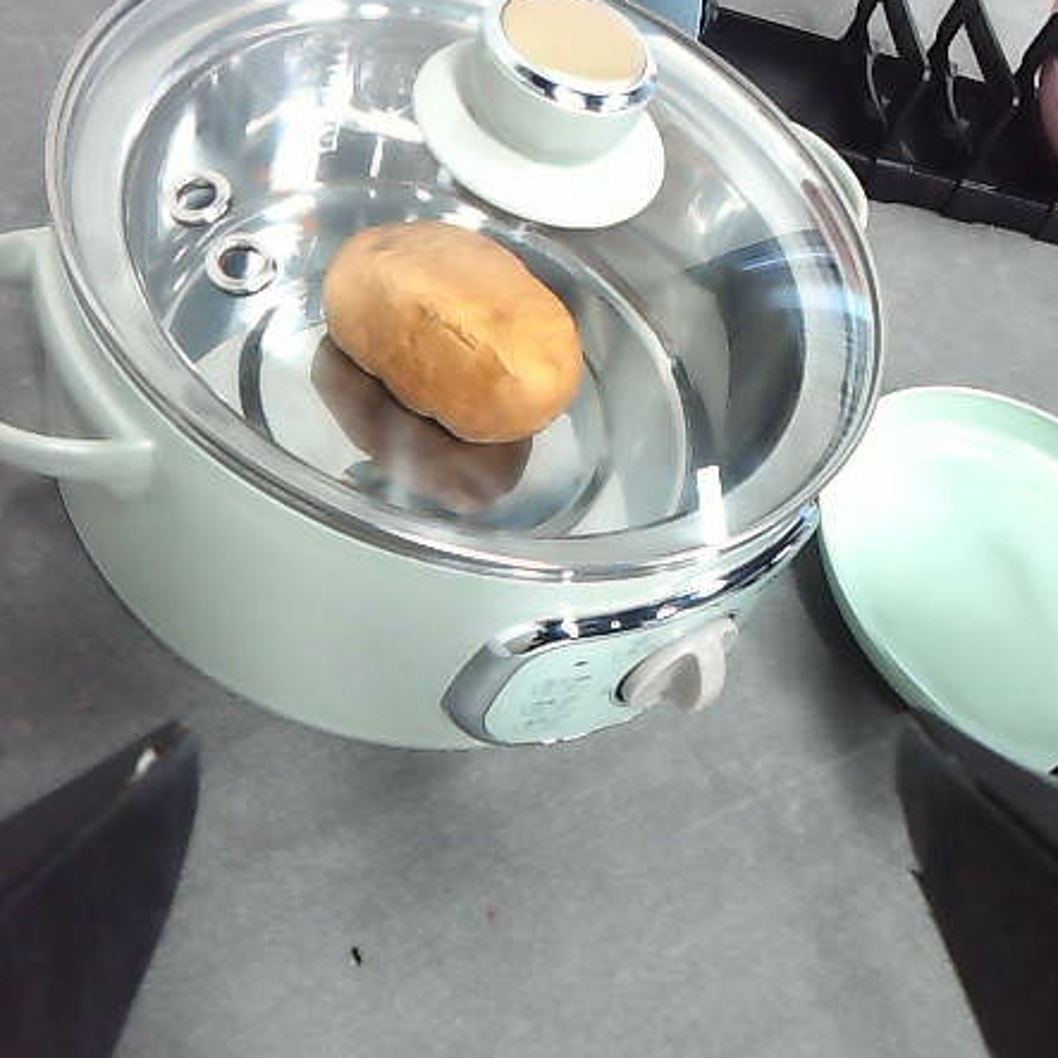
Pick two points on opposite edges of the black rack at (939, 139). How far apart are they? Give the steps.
True span ~ 10.8 cm
Opposite edges: (939, 213), (995, 36)
Apparent span = sqrt((995 - 939)**2 + (213 - 36)**2) = 186 px
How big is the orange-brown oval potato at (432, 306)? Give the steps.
True span ~ 9.1 cm
Opposite edges: (351, 236), (557, 414)
Apparent span = sqrt((557 - 351)**2 + (414 - 236)**2) = 272 px
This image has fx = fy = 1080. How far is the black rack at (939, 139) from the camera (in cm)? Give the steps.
Depth = focal length * true span / apparent span = 1080 * 10.8 / 186 = 62.7 cm
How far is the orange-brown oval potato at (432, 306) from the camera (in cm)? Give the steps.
Depth = focal length * true span / apparent span = 1080 * 9.1 / 272 = 36.1 cm
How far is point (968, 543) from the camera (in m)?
0.50
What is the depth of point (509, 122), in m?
0.27
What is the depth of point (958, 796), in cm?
10.8
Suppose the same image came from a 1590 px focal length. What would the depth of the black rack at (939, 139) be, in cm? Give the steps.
Depth = focal length * true span / apparent span = 1590 * 10.8 / 186 = 92.3 cm
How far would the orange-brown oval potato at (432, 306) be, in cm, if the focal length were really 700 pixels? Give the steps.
Depth = focal length * true span / apparent span = 700 * 9.1 / 272 = 23.4 cm
